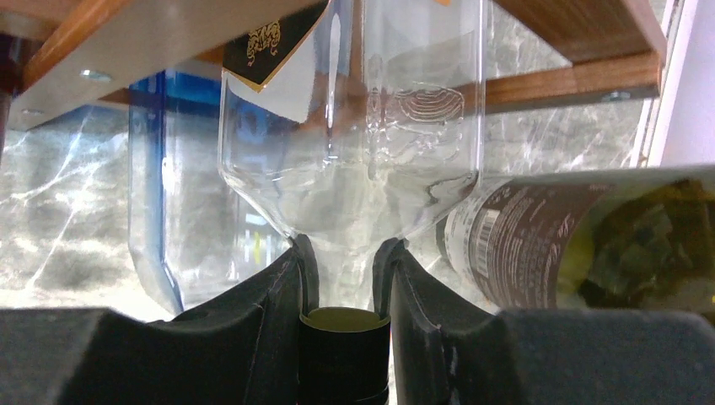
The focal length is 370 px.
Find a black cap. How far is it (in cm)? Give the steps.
Position in the image: (343, 354)
Opposite edges: (298, 356), (388, 356)
Span in pixels = 388 - 298 = 90 px
Actual span ≈ 2.7 cm
Depth = focal length × actual span / span in pixels = 370 × 2.7 / 90 = 11.1 cm
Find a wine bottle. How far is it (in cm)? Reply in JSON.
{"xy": [594, 240], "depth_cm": 9.9}
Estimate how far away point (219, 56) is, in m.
0.113
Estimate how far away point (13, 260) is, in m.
0.257
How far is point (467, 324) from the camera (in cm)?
6.9
